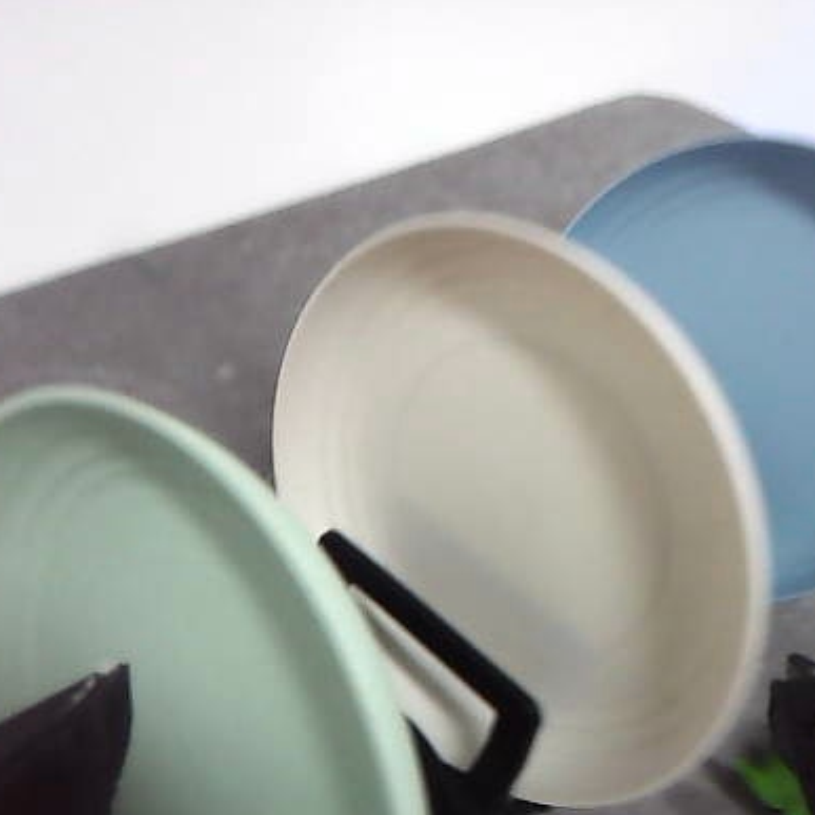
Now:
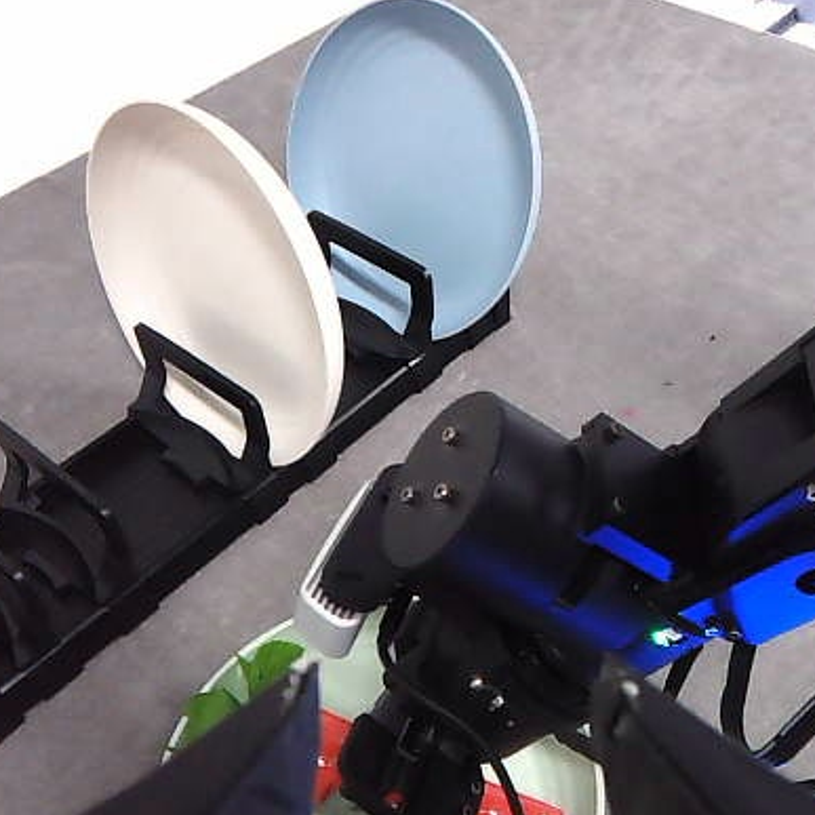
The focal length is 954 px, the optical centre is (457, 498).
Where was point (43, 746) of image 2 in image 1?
out of view
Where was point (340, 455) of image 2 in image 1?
hidden
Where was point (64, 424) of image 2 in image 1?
hidden
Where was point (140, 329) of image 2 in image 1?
[317, 537]
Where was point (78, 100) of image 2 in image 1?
[197, 169]
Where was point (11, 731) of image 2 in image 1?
out of view
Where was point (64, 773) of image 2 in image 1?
out of view
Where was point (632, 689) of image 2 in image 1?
on the gripper
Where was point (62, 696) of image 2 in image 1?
out of view
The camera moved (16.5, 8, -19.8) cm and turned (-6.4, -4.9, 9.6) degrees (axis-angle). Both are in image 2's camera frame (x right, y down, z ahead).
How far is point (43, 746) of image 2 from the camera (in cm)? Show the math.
Same point in image 1: out of view, so can't triangulate
Depth by eye ≈ 47.7 cm
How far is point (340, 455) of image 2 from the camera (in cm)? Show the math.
Same point in image 1: hidden, so can't triangulate
Depth by eye ≈ 58.9 cm
